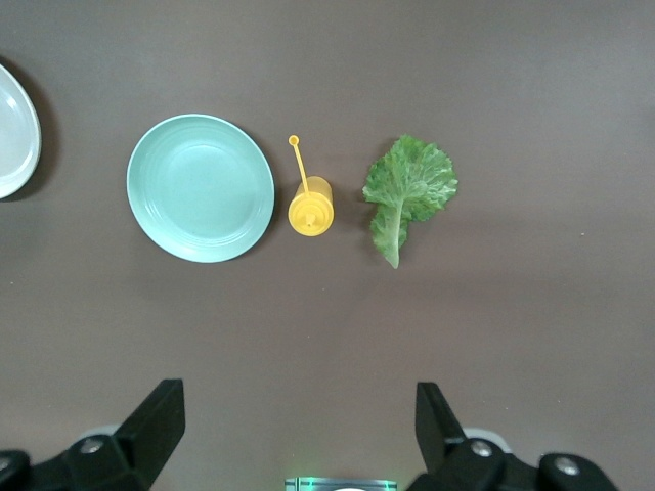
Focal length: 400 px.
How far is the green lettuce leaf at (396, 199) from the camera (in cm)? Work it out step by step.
Physical span ≈ 14.1 cm
Opposite edges: (372, 231), (438, 148)
Span in the image = √((438 - 372)² + (231 - 148)²) = 106 px
Distance = focal length × physical span / span in the image = 400 × 14.1 / 106 = 53.2 cm
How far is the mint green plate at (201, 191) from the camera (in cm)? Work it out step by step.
Physical span ≈ 19.9 cm
Opposite edges: (200, 115), (200, 262)
Span in the image = 262 - 115 = 147 px
Distance = focal length × physical span / span in the image = 400 × 19.9 / 147 = 54.1 cm
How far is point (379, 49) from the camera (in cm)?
49.9
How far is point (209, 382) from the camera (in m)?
0.639
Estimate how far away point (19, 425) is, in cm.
66.8
